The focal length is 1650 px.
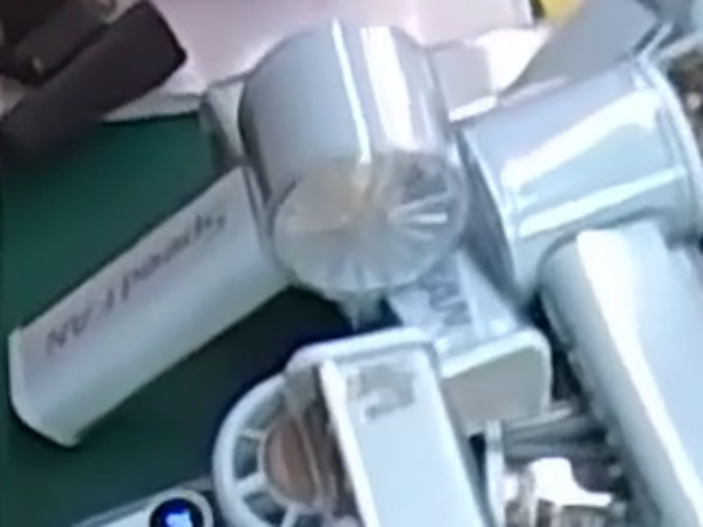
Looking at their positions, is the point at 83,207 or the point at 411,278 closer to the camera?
the point at 411,278

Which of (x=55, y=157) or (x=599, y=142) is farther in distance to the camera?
(x=55, y=157)

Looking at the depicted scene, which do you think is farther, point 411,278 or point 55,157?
point 55,157

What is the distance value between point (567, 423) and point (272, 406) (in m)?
0.087

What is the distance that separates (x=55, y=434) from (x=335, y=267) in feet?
0.347

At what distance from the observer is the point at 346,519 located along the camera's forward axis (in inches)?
16.17

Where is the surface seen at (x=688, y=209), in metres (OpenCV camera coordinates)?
(0.093, -0.015, 0.470)

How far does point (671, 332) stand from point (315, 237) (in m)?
0.103

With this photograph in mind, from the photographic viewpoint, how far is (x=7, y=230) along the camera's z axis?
582mm

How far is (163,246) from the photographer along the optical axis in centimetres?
47.9

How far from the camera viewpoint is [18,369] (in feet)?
1.630

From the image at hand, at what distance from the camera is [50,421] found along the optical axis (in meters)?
0.496

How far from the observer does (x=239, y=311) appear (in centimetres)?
47.6

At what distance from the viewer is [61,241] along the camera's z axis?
587mm

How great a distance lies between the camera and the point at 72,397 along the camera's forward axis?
1.619 feet

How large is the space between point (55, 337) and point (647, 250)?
175 mm

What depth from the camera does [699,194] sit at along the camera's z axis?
46.9 centimetres

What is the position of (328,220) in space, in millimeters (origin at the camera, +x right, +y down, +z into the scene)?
(-6, -12, 443)

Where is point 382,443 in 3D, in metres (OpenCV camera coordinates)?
(0.008, 0.045, 0.413)

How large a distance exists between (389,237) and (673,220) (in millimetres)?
79

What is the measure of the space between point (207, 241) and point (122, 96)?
126mm
